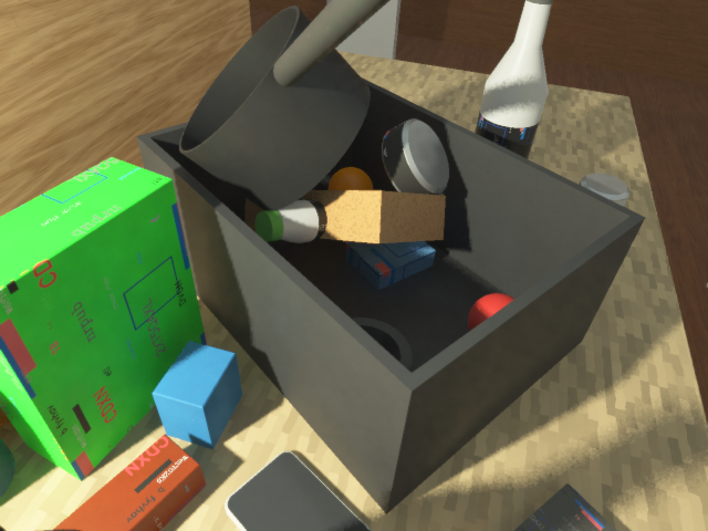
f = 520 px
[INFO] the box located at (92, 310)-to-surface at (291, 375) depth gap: 87 mm.
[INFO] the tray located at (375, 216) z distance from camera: 490 mm.
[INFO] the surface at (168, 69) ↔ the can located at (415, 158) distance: 694 mm.
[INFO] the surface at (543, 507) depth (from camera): 424 mm.
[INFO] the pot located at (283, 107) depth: 425 mm.
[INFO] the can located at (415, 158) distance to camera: 534 mm.
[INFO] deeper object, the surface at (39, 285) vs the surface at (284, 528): The surface at (284, 528).
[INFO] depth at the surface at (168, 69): 1011 mm.
